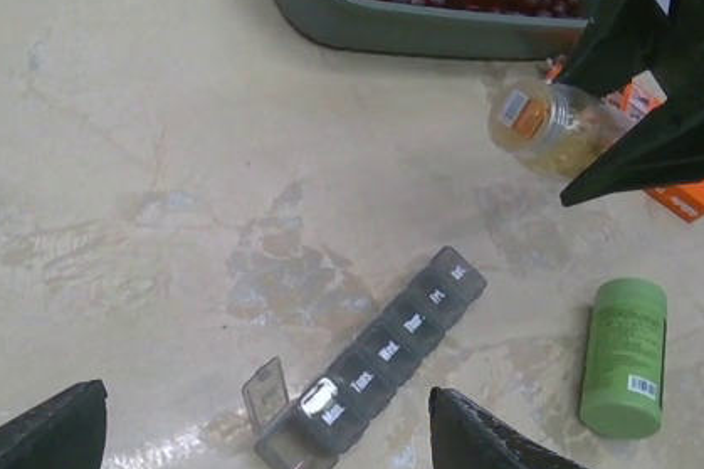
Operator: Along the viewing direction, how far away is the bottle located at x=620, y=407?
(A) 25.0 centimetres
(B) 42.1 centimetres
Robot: B
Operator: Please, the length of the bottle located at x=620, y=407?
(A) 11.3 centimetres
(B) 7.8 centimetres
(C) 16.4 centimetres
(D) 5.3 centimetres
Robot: A
